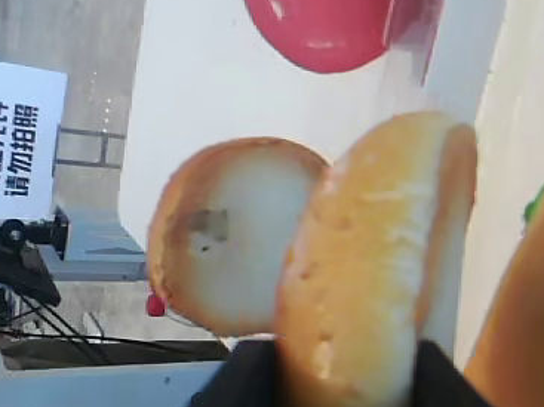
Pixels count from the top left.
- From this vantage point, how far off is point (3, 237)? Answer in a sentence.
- That's 117.0 centimetres.
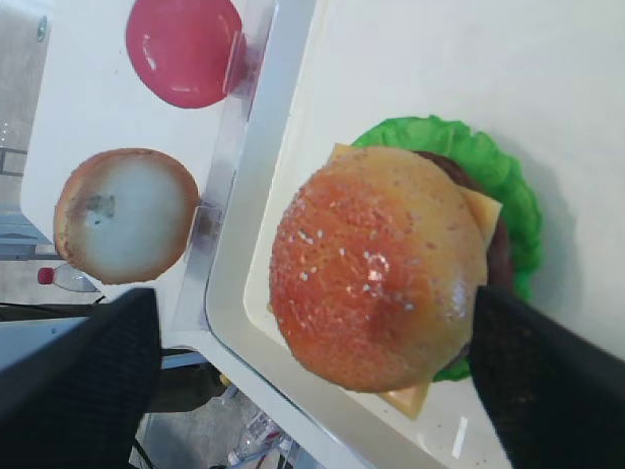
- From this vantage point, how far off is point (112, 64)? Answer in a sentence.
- That's 50.1 centimetres.
